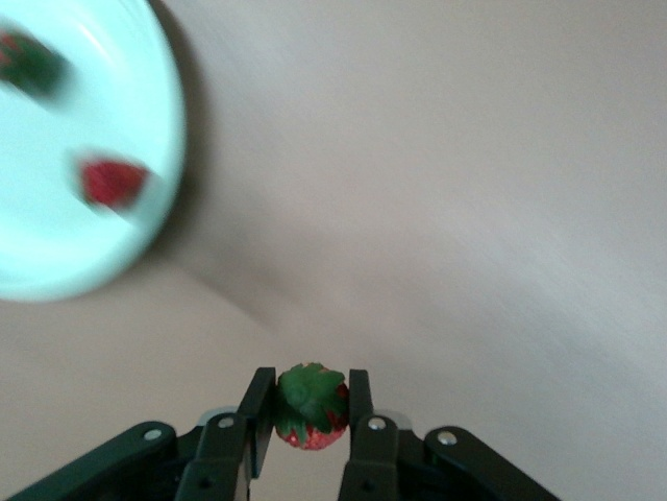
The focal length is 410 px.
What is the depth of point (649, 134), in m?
0.209
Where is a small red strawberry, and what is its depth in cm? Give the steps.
Location: (309, 410)
Edge pixels: (311, 362), (311, 449)
Size in pixels = 449 - 362 = 87 px
Physical size ≈ 3.0 cm
Distance from the camera = focal length * physical size / size in pixels = 410 * 3.0 / 87 = 14.1 cm
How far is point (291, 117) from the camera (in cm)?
21.8
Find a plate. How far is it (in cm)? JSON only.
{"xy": [109, 99], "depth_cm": 21.8}
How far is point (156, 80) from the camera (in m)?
0.210
